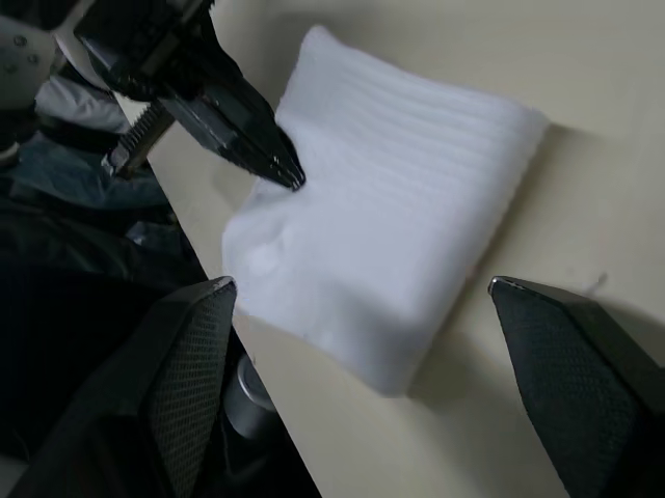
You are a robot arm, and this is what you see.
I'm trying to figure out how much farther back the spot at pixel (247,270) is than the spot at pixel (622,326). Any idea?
8.5 centimeters
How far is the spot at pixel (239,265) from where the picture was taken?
17.4 centimeters
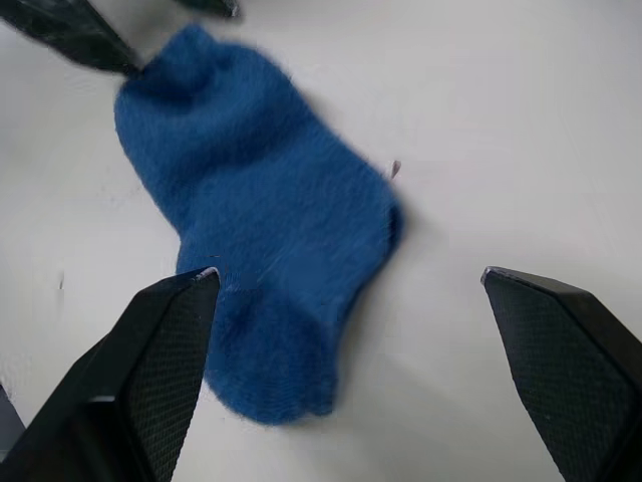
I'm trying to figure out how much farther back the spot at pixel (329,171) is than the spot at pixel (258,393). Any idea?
2.5 centimeters
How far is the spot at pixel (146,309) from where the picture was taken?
7.1 centimeters
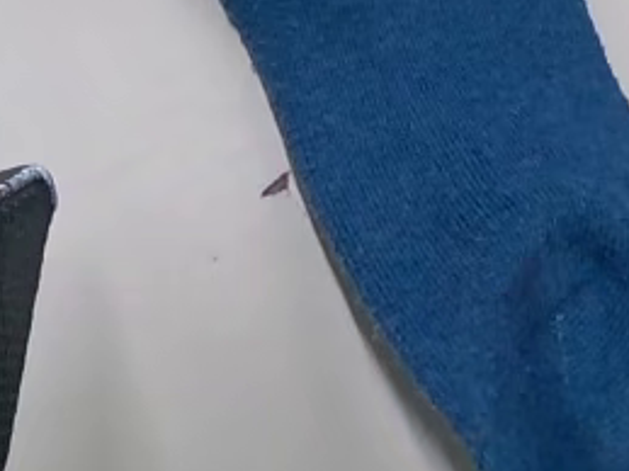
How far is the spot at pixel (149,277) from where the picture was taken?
17.1 centimeters
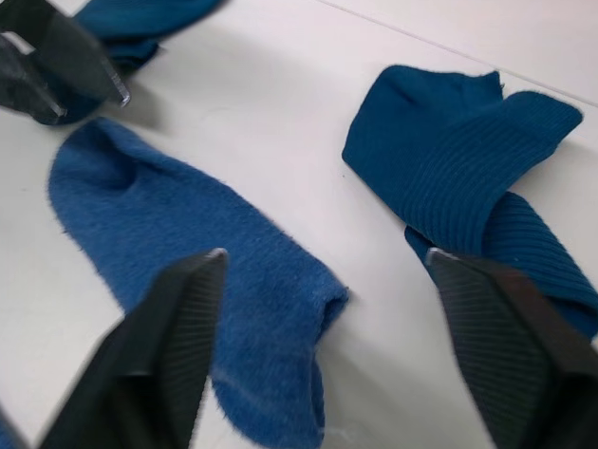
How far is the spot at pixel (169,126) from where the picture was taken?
22.0 centimeters
